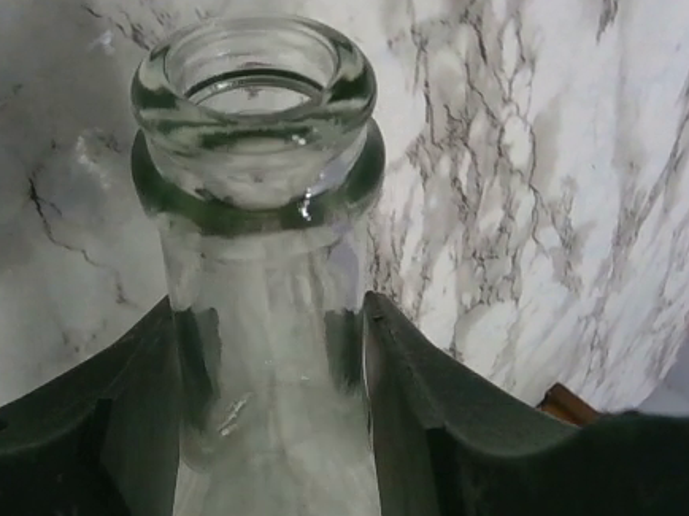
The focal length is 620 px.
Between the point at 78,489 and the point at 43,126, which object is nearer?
the point at 78,489

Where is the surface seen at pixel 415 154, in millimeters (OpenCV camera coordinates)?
(25, -38, 226)

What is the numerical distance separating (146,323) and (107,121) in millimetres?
54

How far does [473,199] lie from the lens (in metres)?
0.269

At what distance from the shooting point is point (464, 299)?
0.315 meters

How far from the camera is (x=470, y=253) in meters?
0.294

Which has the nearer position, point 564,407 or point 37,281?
point 37,281

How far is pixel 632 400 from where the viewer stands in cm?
73.2

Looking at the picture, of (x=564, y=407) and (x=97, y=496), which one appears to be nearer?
(x=97, y=496)

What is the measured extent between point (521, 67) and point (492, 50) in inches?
0.90

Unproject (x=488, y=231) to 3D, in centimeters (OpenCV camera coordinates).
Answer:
(6.6, -1.3, 29.4)

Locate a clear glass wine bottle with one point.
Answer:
[257, 110]

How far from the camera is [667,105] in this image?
0.348m

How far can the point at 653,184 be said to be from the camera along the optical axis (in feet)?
1.315

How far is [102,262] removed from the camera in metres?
0.164

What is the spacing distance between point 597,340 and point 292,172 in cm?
46.4

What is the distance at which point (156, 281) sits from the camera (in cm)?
18.0

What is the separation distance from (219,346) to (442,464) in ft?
0.218
